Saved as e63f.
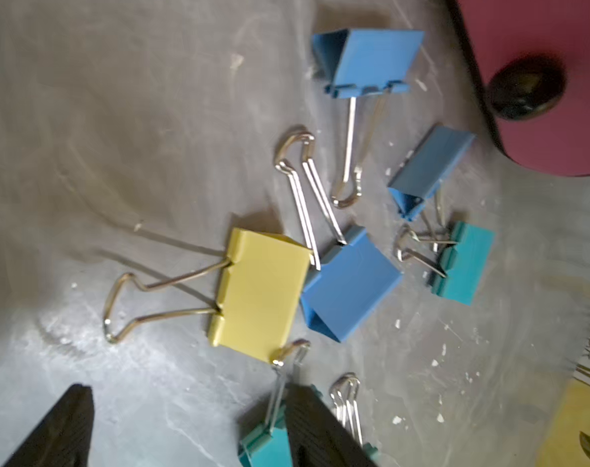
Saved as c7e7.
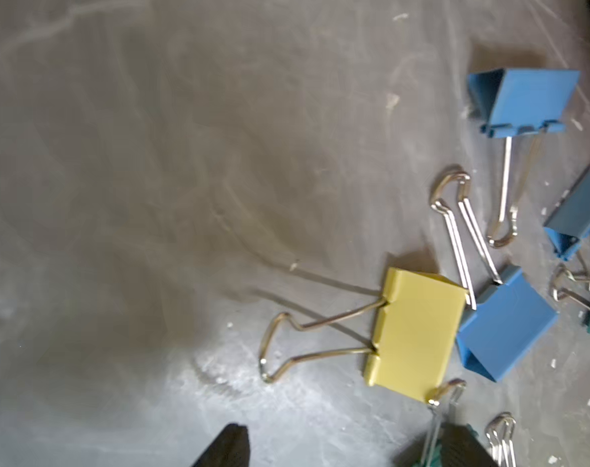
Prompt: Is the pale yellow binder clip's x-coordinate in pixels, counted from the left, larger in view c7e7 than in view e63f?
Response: Yes.

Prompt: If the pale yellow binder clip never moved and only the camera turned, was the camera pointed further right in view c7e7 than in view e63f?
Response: No.

